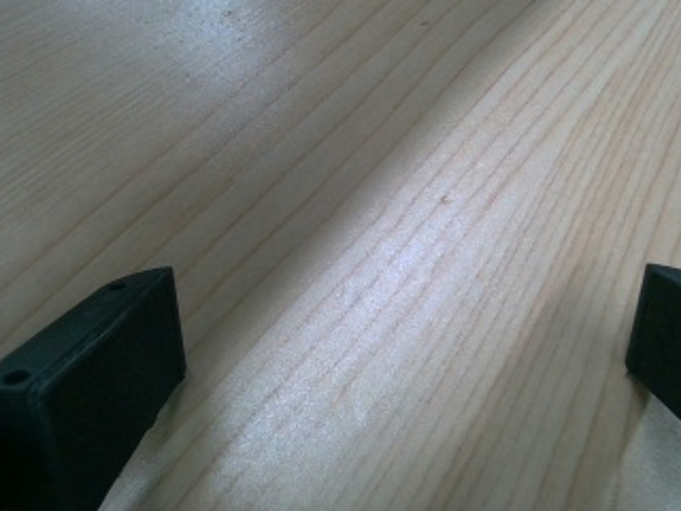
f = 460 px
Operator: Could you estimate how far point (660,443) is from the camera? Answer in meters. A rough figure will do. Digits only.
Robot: 0.10
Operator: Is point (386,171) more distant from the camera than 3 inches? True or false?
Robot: True.
